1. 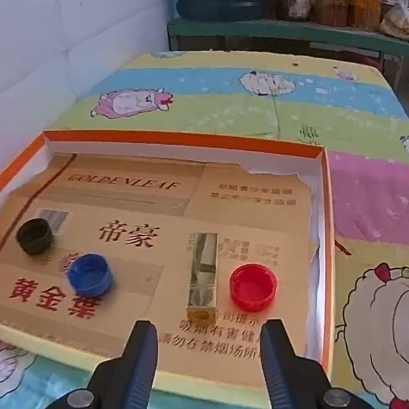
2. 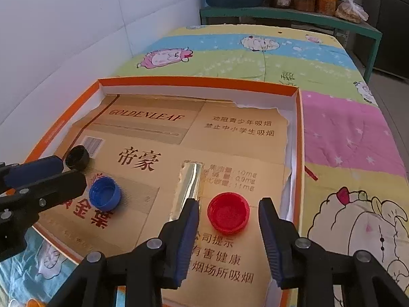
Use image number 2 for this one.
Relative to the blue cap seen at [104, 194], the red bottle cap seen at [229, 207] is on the right in the image.
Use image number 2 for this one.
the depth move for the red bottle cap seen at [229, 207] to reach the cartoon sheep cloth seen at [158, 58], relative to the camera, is farther
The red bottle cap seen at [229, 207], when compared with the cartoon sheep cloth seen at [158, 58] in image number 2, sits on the right.
